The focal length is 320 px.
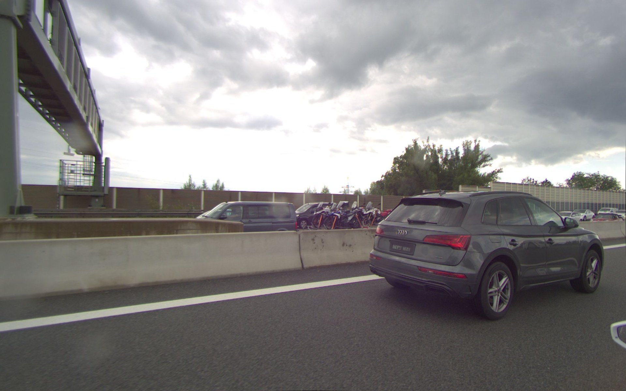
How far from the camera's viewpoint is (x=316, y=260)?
285 cm

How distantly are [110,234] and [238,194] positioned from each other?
30.1 meters

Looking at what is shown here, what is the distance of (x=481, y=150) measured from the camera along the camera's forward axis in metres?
76.8

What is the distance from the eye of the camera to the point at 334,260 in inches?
117

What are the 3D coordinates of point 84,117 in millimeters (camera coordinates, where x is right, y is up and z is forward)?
(-12421, 4162, 17259)

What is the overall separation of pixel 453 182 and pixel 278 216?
73.7 m

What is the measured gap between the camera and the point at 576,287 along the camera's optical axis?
5822 millimetres

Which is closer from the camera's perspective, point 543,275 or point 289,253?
point 289,253

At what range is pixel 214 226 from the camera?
25.0 ft

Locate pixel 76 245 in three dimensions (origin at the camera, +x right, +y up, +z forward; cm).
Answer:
(-377, -72, 505)

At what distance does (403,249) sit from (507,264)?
2066 mm

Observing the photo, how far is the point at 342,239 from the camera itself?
9.92ft

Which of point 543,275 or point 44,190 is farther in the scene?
point 44,190

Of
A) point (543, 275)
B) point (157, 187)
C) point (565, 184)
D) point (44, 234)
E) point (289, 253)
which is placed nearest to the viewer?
point (289, 253)

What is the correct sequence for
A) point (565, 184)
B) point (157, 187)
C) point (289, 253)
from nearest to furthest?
point (289, 253)
point (157, 187)
point (565, 184)

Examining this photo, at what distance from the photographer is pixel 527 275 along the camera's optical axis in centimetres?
469

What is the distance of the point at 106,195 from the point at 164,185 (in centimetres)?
506

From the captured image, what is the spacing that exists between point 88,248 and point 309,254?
420cm

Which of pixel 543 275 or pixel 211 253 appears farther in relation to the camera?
pixel 211 253

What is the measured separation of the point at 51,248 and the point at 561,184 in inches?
3402

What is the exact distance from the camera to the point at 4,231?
5.79m

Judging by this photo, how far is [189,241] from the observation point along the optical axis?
5917 millimetres

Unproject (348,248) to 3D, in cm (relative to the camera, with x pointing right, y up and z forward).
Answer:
(31, -46, 303)
